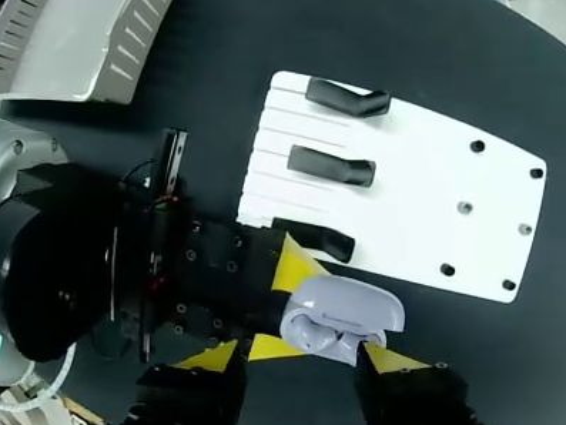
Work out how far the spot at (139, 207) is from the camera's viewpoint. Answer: Somewhere near 0.127 m.
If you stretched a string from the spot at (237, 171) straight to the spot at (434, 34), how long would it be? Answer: Somewhere around 0.247 m.
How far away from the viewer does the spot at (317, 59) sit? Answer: About 0.261 m from the camera.
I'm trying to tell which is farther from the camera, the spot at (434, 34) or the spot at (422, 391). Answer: The spot at (434, 34) is further.
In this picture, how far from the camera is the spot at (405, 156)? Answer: Roughly 0.249 m.
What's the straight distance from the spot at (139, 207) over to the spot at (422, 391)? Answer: About 0.134 m apart.
